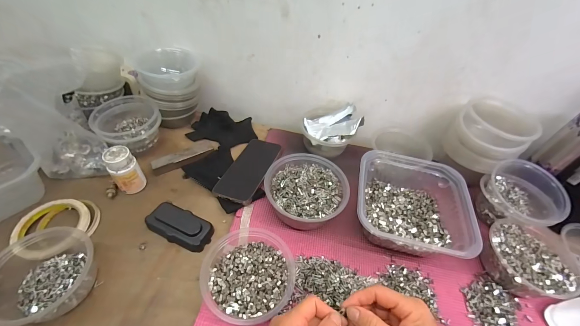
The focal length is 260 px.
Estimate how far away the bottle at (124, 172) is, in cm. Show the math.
Opposite edges: (111, 147), (137, 192)
Physical size across the line of sight ≈ 9.2 cm
Apparent size = √((137 − 111)² + (192 − 147)²) = 52 px
Distance = focal length × physical size ÷ apparent size = 260 × 9.2 ÷ 52 = 46.0 cm
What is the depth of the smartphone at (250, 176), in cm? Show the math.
Opposite edges: (264, 141), (228, 199)
Physical size across the line of sight ≈ 12.8 cm
Apparent size = √((264 − 228)² + (199 − 141)²) = 68 px
Distance = focal length × physical size ÷ apparent size = 260 × 12.8 ÷ 68 = 48.9 cm
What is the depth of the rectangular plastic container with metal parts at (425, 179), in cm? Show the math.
Opposite edges: (356, 208), (474, 208)
Physical size across the line of sight ≈ 20.3 cm
Apparent size = 474 − 356 = 118 px
Distance = focal length × physical size ÷ apparent size = 260 × 20.3 ÷ 118 = 44.7 cm
